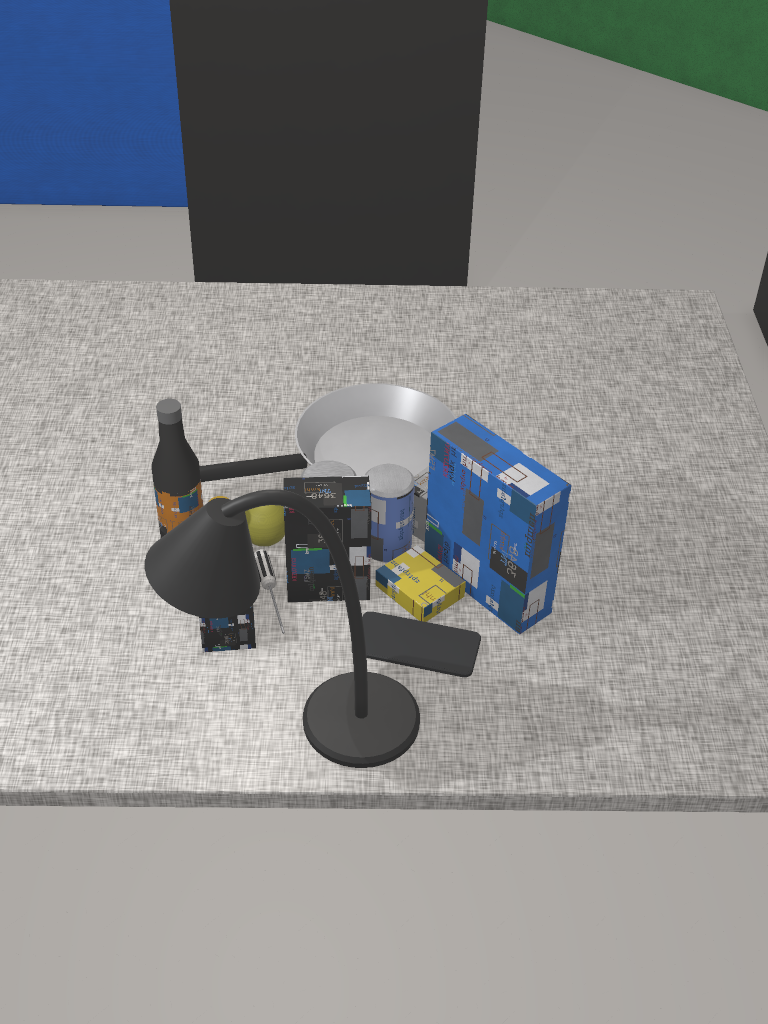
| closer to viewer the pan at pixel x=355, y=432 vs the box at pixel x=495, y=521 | the box |
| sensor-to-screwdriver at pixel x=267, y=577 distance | 1.63 metres |
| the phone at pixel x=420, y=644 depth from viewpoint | 1.57 metres |
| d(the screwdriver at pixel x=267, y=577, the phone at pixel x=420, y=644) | 0.22 metres |
